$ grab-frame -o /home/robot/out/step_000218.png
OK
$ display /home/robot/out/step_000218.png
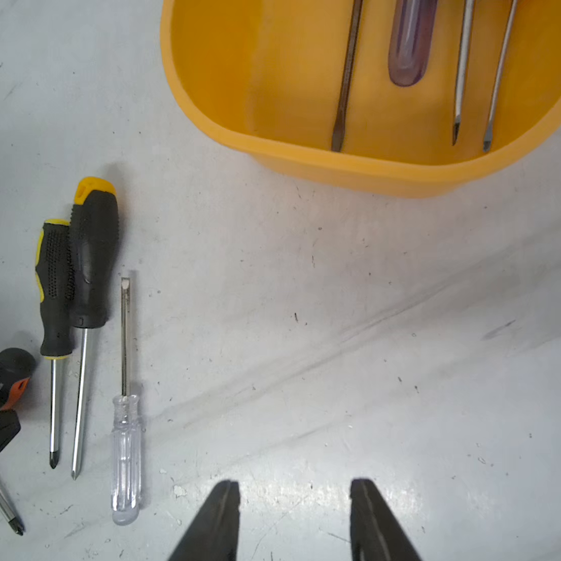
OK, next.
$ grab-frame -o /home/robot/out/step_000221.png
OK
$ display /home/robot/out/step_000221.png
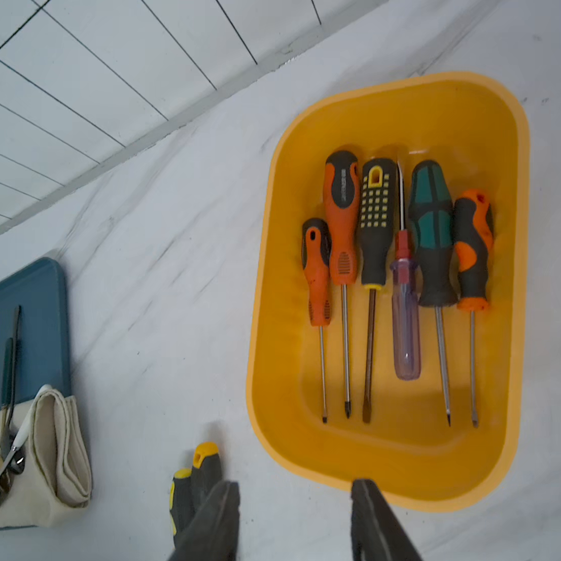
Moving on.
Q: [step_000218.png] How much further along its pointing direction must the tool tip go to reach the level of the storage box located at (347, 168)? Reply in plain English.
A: About 7.5 cm, forward only.
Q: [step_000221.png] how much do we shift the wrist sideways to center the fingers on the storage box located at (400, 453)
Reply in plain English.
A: Best guess: 7.5 cm to the right.
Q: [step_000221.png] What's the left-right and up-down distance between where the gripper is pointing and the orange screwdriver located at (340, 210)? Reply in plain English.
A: Adjust 3.4 cm to the right and 3.0 cm up.
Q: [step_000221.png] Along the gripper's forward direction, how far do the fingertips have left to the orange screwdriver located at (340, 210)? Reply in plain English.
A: About 20.7 cm, forward only.
